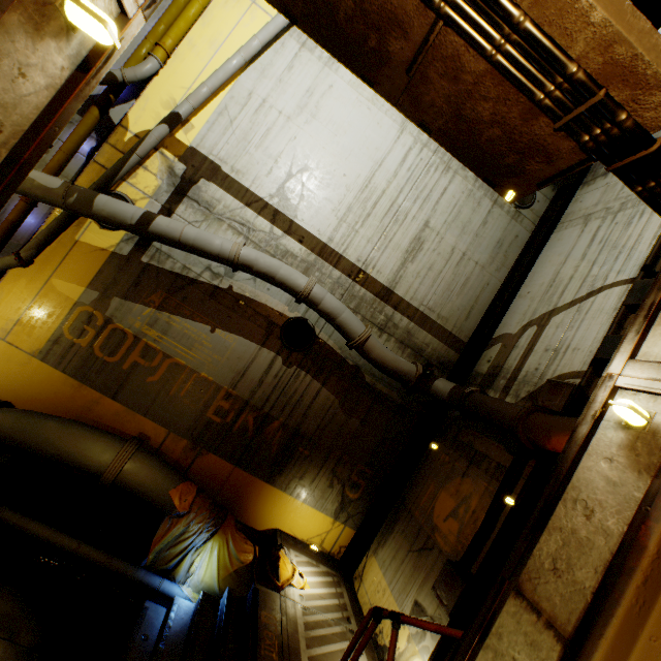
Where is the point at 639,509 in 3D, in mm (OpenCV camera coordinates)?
(1597, 925, 1706)

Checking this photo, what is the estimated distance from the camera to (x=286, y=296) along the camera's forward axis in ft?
25.2

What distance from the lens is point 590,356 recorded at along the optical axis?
554cm

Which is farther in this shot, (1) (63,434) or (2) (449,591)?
(1) (63,434)

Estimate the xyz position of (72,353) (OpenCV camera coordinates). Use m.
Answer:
(-5.35, 0.48, 6.87)

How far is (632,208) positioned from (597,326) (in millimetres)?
2887

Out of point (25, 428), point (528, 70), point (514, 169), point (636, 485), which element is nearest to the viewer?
point (636, 485)

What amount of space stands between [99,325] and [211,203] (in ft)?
11.5

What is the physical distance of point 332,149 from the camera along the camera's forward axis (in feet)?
25.7

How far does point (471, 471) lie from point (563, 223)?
21.4ft

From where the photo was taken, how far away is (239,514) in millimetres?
7559

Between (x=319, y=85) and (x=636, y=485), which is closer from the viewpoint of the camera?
(x=636, y=485)

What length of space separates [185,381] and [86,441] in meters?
2.00

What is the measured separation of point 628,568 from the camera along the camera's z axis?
1481 mm

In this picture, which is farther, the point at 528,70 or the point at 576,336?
the point at 576,336

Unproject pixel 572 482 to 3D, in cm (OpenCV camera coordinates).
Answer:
(155, 98, 212)

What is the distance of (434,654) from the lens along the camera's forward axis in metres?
4.74

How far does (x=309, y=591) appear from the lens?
20.7 feet

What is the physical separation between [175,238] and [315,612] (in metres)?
7.21

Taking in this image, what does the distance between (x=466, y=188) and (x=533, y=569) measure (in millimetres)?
8561

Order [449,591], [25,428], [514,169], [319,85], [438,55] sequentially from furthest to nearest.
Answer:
1. [319,85]
2. [25,428]
3. [449,591]
4. [514,169]
5. [438,55]

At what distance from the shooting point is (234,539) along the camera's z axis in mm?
6605

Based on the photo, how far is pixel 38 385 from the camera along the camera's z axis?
676 cm
